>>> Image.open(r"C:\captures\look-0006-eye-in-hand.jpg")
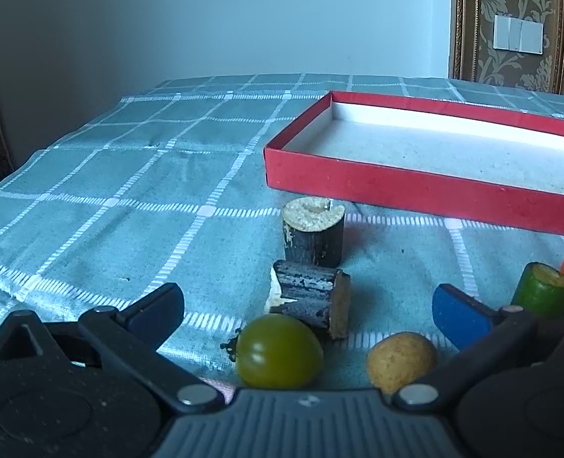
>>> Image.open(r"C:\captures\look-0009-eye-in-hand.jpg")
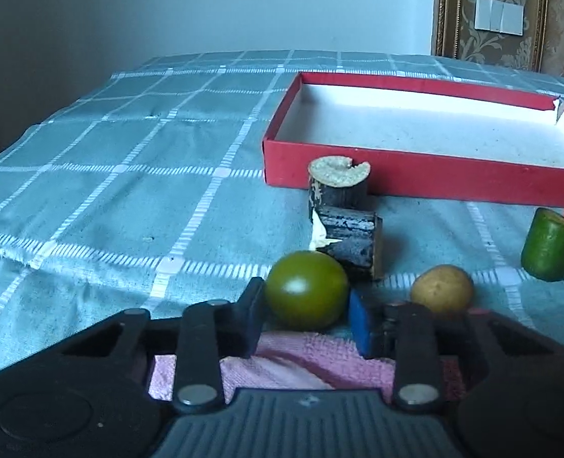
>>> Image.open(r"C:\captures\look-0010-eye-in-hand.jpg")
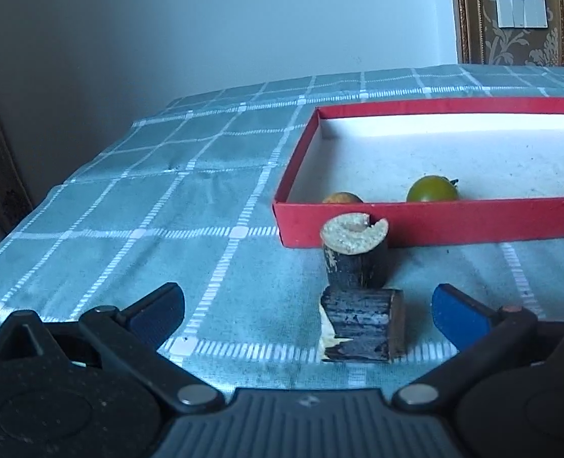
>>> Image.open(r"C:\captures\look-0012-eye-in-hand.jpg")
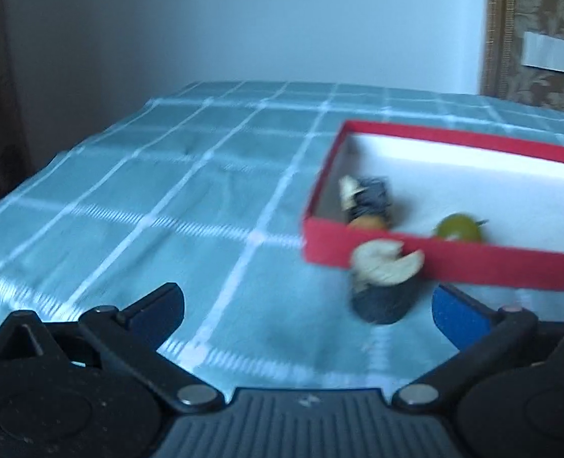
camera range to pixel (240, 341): 0.189 m
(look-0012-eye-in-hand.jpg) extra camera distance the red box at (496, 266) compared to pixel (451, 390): 0.134 m
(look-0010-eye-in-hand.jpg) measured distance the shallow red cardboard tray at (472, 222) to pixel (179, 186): 0.268 m
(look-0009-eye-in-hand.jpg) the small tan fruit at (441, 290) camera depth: 0.149 m
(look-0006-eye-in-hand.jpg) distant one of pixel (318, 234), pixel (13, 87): pixel (13, 87)
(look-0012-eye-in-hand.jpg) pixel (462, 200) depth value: 0.292 m
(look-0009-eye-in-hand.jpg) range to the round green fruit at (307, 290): 0.140 m
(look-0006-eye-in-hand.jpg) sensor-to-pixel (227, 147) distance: 0.384 m
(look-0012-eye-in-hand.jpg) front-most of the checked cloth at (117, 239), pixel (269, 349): pixel (269, 349)
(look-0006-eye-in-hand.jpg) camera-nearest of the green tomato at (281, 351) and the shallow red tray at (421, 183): the green tomato
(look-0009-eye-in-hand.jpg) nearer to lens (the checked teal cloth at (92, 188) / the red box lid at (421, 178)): the red box lid
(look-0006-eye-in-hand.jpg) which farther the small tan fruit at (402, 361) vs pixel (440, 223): pixel (440, 223)
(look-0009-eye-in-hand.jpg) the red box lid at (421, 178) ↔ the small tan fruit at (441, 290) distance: 0.104 m
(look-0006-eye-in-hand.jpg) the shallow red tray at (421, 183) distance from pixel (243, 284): 0.138 m
